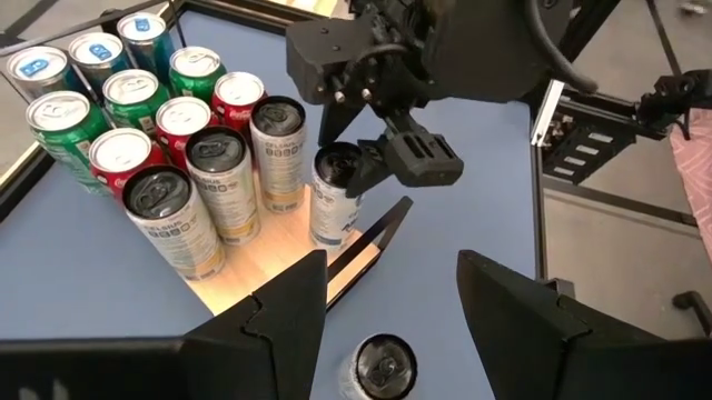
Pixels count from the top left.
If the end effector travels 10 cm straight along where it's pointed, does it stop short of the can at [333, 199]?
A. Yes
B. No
A
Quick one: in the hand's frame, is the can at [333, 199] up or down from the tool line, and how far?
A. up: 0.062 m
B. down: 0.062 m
B
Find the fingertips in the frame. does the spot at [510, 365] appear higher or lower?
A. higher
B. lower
B
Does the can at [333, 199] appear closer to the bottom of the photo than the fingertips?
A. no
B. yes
A
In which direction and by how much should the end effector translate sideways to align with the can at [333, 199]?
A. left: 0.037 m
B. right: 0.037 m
A
